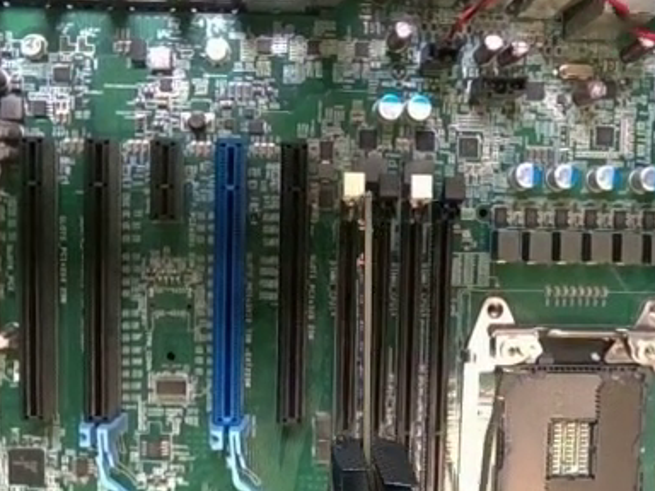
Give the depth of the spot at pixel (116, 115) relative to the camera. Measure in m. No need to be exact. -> 0.22
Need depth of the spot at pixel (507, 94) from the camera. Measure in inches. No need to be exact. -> 9
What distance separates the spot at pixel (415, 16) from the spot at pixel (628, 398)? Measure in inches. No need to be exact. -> 6
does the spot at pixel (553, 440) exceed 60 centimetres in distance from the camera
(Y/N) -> N
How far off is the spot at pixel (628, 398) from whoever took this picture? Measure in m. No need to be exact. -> 0.23
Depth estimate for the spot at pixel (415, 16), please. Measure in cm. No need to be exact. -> 22
